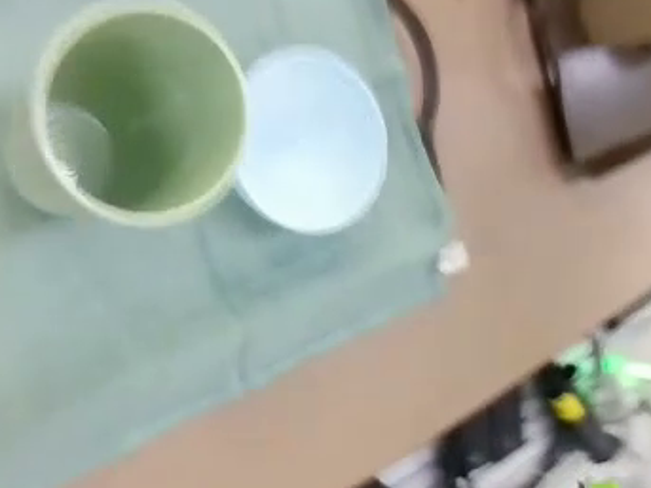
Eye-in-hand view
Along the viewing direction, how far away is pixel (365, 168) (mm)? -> 443
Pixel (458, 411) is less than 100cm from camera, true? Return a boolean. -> True
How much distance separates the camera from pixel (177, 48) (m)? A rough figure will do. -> 0.28
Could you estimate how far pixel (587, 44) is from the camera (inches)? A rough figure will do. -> 26
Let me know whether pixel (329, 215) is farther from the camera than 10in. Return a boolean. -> True
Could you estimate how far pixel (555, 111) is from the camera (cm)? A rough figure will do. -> 63
